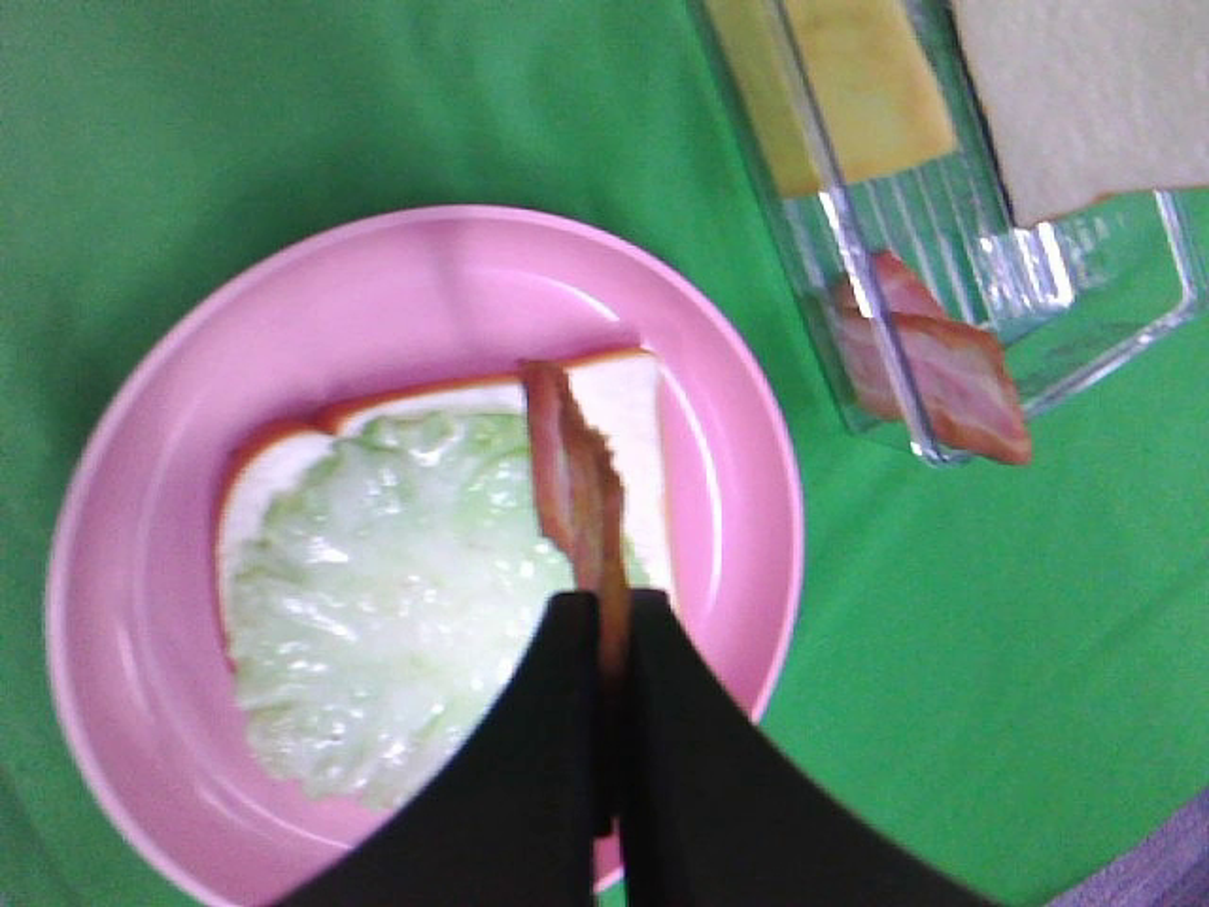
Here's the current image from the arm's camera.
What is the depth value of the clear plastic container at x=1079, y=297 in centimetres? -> 38.2cm
